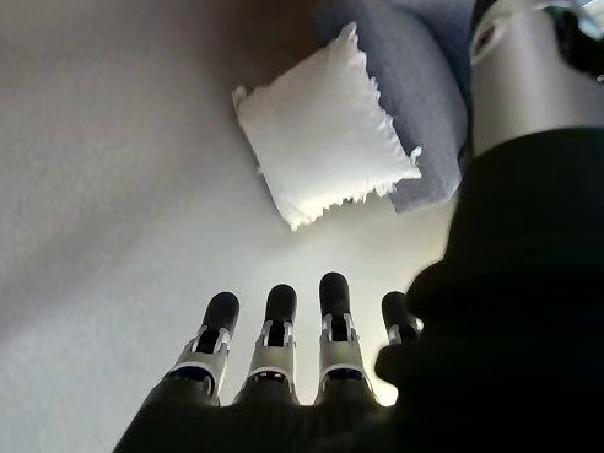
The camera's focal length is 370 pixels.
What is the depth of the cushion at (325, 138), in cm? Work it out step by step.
True span ~ 35.7 cm
Opposite edges: (294, 68), (352, 199)
Span in pixels = sqrt((352 - 294)**2 + (199 - 68)**2) = 143 px
Distance from the camera = focal length * true span / span in pixels = 370 * 35.7 / 143 = 92.4 cm
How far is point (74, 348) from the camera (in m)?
0.623
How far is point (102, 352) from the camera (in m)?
0.651
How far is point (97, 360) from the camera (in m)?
0.643
